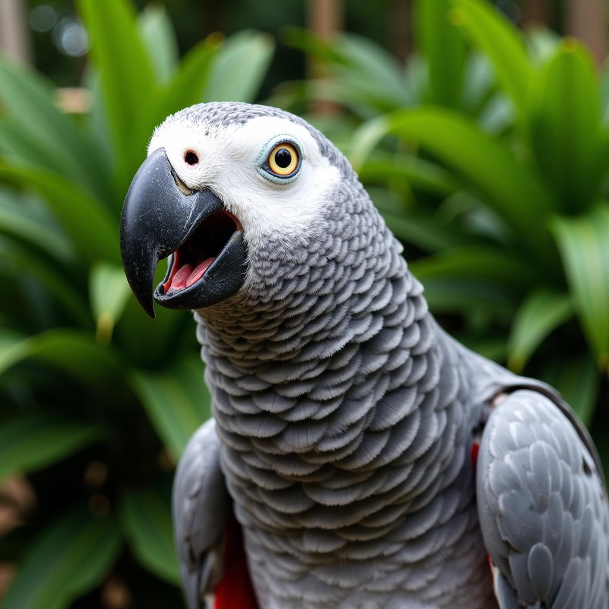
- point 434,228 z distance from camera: 24 inches
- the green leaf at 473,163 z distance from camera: 22 inches
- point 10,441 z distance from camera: 21 inches
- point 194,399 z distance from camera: 20 inches
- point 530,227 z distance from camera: 22 inches
